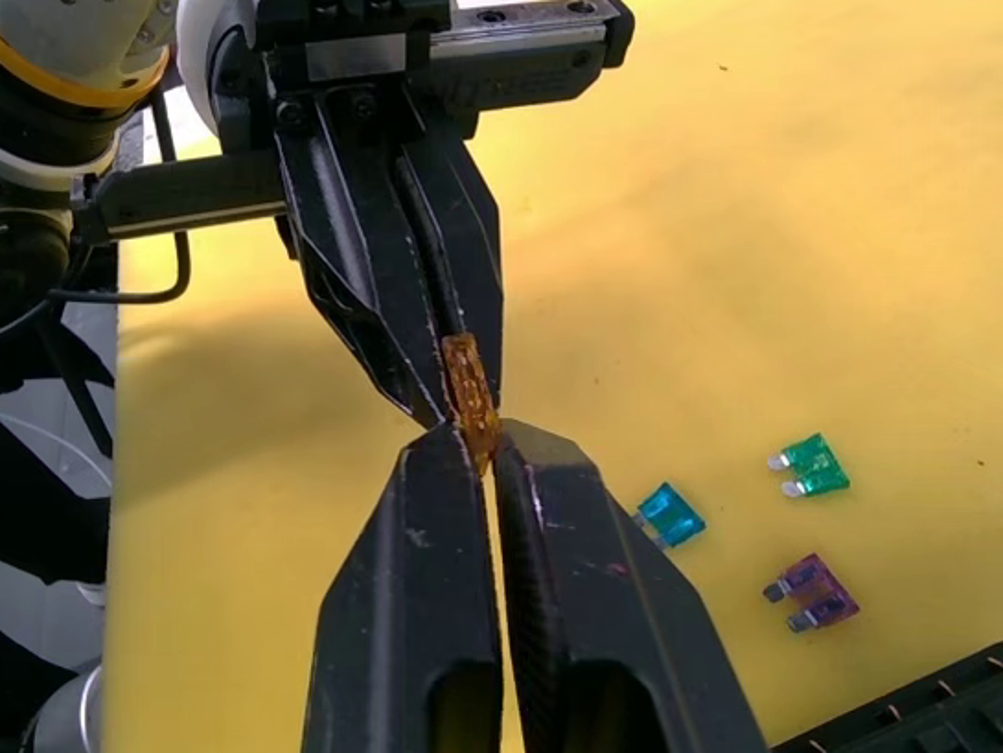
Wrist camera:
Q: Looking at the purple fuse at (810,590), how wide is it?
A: ~1.7 cm
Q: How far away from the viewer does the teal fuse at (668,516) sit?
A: ~22.0 cm
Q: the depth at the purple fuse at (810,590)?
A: ~19.9 cm
